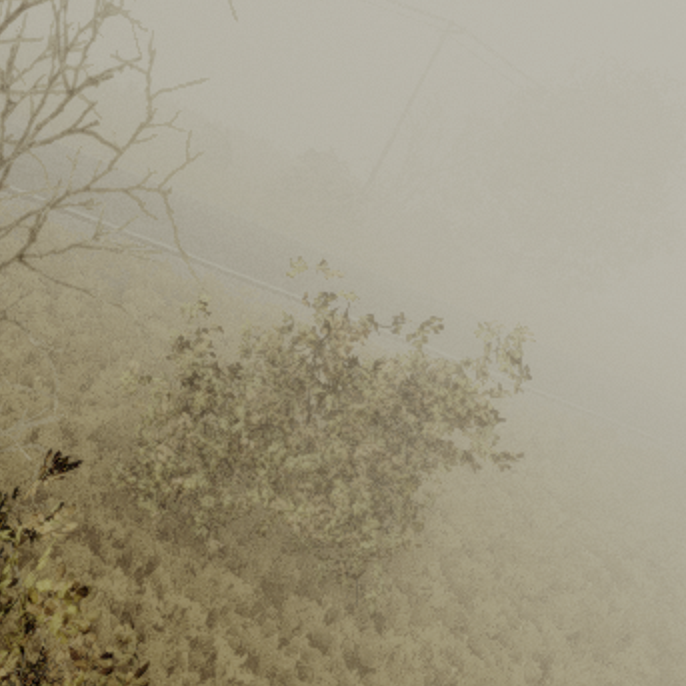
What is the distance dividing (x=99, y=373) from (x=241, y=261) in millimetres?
10031

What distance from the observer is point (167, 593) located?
8.50 meters

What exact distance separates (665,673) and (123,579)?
11.3 meters

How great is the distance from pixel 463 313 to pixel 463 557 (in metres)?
19.2

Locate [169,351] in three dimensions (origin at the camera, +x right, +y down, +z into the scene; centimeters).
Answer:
(-407, 16, 1457)

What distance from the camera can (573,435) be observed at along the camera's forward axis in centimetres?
2350

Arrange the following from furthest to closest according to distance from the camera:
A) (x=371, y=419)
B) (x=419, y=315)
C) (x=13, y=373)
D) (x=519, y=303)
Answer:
(x=519, y=303), (x=419, y=315), (x=13, y=373), (x=371, y=419)

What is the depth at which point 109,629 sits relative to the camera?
797 centimetres

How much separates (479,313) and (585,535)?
18.1 m

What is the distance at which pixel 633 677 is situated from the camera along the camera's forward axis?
43.8 feet

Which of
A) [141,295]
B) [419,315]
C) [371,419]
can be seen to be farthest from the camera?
[419,315]

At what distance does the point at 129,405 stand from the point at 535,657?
8.38m

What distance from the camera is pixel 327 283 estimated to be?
24.7 metres

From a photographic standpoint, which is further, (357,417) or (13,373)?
(13,373)

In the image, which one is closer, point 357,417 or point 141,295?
point 357,417

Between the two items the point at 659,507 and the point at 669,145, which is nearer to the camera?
the point at 659,507

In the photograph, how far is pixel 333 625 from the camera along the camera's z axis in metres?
10.1

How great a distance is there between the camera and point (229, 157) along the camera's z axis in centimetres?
3405

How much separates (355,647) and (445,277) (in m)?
29.2

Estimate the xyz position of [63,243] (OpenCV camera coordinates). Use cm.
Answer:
(-731, -258, 1557)

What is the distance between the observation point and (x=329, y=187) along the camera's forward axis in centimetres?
3310
